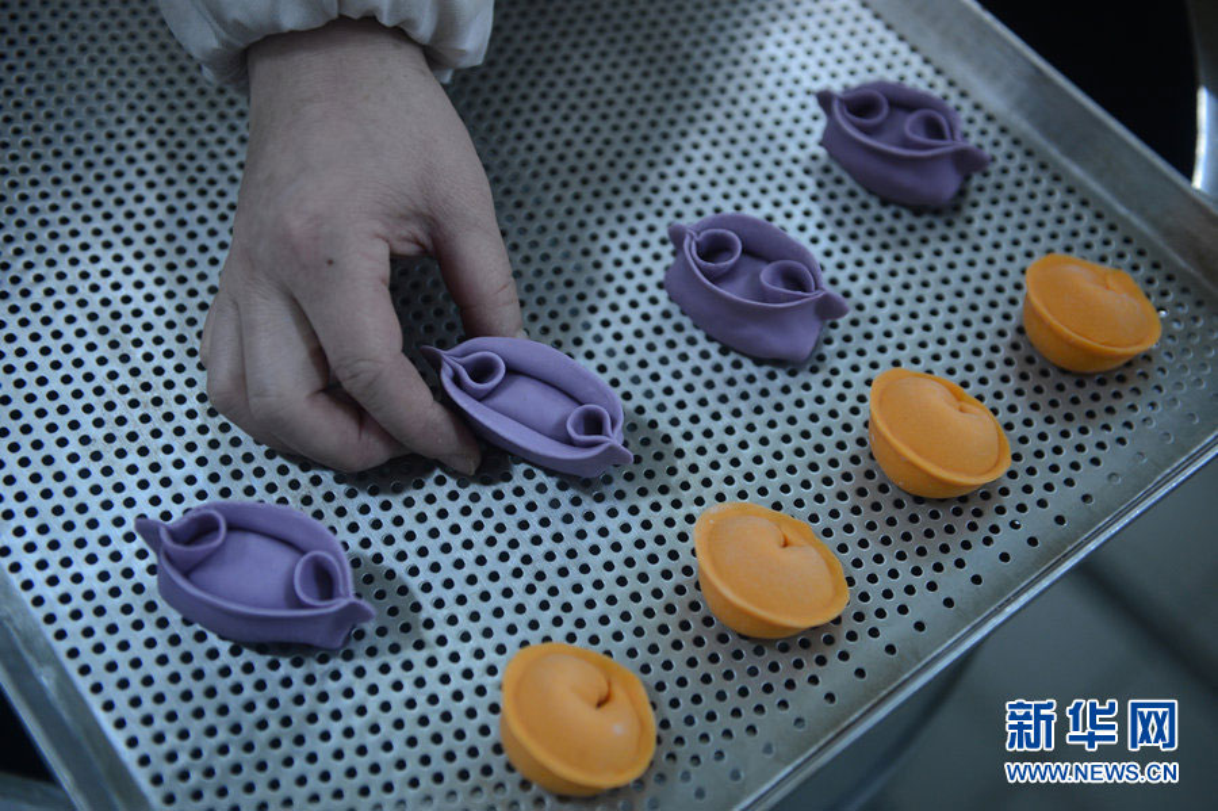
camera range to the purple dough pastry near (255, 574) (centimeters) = 47.8
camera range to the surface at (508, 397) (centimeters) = 51.0
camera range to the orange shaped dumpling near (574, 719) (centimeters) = 45.8
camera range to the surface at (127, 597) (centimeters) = 48.9
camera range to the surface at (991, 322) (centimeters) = 56.6
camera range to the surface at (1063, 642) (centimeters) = 59.5
